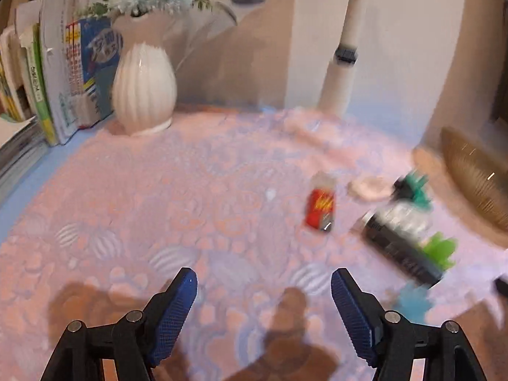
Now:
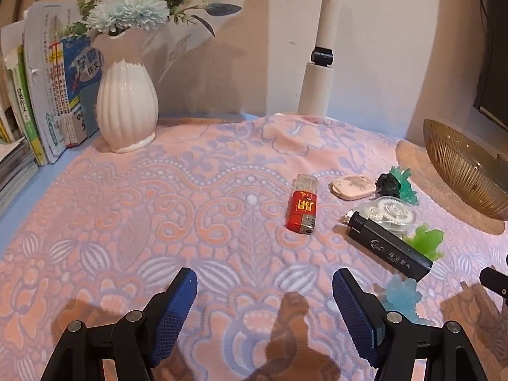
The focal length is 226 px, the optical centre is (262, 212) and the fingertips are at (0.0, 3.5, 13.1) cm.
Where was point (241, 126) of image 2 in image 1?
[261, 118]
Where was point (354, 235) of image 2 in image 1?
[370, 237]
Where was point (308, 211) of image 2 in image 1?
[326, 210]
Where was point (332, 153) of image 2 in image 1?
[351, 153]
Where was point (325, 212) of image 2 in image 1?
[343, 212]
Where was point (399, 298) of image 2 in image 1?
[411, 304]
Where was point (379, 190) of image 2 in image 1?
[396, 194]
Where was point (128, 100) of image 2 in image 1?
[146, 83]
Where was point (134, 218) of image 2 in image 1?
[149, 205]
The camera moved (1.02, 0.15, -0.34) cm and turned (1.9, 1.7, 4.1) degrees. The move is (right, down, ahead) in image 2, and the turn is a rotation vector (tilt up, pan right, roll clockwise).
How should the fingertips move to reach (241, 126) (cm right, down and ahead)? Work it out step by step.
In image 1: (261, 118)
Lens distortion: small
Without the rotation = (261, 118) rotated by (-1.9, -1.7, -4.1) degrees = (248, 127)
Parallax in x = 248 - 241 = 7 px, too small to triangulate
Depth by eye ≈ 30.8 cm
Right of the camera ≈ -3.0 cm
Down from the camera ≈ -12.4 cm
From the fingertips = (right, down, depth) - fingertips = (-3.0, -12.4, 30.8) - (0.0, 3.5, 13.1) = (-3.0, -15.9, 17.7) cm
Would the fingertips close on that exact spot? no
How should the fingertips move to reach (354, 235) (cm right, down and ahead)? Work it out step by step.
In image 1: (370, 237)
Lens distortion: too large to triangulate
Depth by eye ≈ 17.6 cm
Right of the camera ≈ 7.7 cm
Down from the camera ≈ 1.9 cm
From the fingertips = (right, down, depth) - fingertips = (7.7, 1.9, 17.6) - (0.0, 3.5, 13.1) = (7.7, -1.6, 4.5) cm
Would the fingertips close on that exact spot? no
